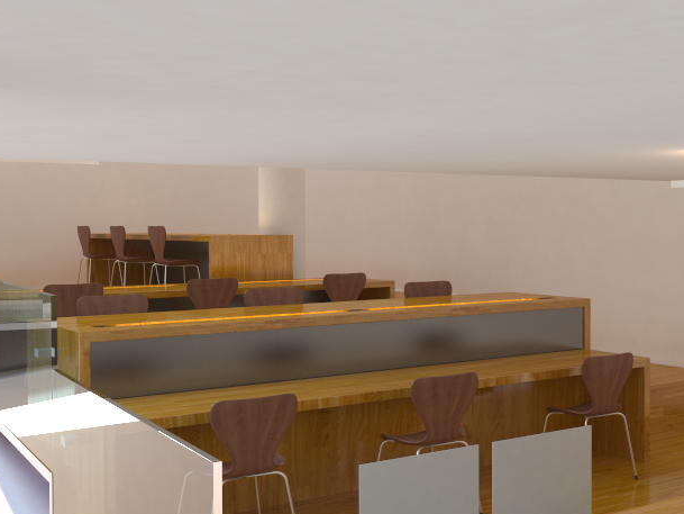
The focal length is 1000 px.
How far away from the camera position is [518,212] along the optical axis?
8.79 metres

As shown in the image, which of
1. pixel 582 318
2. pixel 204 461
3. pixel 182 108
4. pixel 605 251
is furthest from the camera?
pixel 605 251

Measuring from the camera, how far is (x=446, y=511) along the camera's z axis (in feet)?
10.4

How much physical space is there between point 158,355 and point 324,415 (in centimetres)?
93

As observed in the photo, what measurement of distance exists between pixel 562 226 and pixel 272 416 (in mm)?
4827

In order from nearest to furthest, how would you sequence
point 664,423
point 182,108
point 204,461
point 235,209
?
point 182,108
point 204,461
point 664,423
point 235,209

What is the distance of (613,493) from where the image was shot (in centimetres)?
505

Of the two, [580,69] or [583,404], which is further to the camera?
[583,404]

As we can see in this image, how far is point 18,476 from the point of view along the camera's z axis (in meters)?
5.50

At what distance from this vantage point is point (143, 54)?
966 millimetres

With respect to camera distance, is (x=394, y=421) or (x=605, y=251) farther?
(x=605, y=251)

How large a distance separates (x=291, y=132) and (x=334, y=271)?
31.9 feet

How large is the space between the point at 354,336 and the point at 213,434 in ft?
3.00

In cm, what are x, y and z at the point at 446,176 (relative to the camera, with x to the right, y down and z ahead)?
(102, -79, 966)

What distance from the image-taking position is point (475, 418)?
564 centimetres

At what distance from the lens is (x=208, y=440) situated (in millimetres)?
4777

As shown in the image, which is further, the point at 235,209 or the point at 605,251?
the point at 235,209

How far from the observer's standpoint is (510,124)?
1.61 meters

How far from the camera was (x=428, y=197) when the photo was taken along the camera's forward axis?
9.92 m

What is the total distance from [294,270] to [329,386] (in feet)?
14.3

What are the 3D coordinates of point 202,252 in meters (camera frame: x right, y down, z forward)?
(-1.39, -0.05, 10.16)

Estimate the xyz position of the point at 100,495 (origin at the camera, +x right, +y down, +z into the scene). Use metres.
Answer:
(-0.87, 0.86, 3.70)

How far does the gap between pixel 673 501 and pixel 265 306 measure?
274 cm
